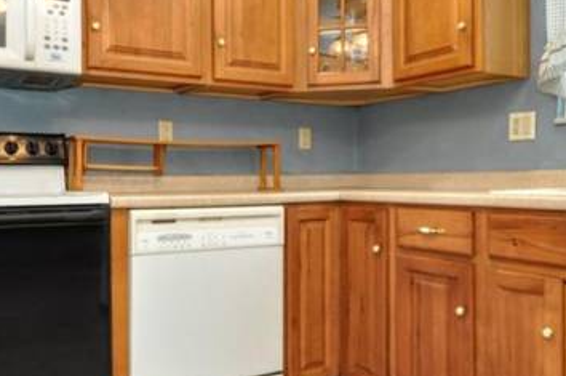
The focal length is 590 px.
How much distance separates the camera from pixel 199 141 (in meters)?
2.72

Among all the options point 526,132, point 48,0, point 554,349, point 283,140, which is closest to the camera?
point 554,349

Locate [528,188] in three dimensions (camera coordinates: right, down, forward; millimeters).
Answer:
(998, -1, 2468)

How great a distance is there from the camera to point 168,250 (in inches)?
82.8

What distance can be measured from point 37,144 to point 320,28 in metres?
1.40

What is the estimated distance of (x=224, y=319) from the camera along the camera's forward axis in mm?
2236

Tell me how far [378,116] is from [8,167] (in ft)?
6.29

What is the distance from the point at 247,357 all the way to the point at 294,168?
114 cm

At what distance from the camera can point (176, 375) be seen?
2127 mm

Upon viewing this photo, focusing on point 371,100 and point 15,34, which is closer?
point 15,34

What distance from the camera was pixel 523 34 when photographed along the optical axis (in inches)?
97.0

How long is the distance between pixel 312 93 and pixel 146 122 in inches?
31.9

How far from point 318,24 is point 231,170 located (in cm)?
82

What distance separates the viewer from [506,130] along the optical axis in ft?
8.44

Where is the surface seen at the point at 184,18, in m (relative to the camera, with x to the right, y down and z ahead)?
(-0.42, -0.72, 2.45)

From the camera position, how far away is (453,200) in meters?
2.05

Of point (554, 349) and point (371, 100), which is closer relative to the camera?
point (554, 349)

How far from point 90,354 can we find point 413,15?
1.90 m

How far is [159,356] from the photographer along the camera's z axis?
2.09 m

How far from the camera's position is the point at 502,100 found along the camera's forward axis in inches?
102

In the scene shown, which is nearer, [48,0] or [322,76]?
[48,0]

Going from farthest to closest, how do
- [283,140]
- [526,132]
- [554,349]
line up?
[283,140]
[526,132]
[554,349]

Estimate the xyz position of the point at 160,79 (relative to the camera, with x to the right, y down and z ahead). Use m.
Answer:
(-0.52, -0.46, 2.42)
